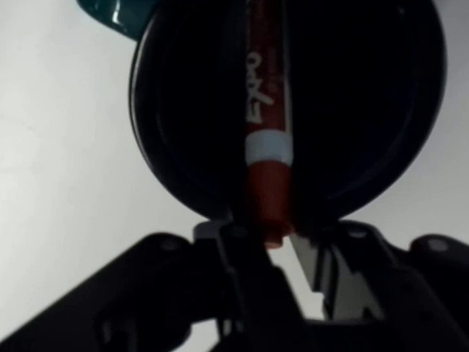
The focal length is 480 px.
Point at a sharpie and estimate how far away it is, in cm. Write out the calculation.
Pixel: (267, 64)
Endpoints: (245, 105), (289, 105)
Size in pixels = 289 - 245 = 44 px
True size ≈ 1.6 cm
Depth = focal length × true size / size in pixels = 480 × 1.6 / 44 = 17.5 cm
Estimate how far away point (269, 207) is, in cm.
15.6
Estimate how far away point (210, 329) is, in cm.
31.3
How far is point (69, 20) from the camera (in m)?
0.238
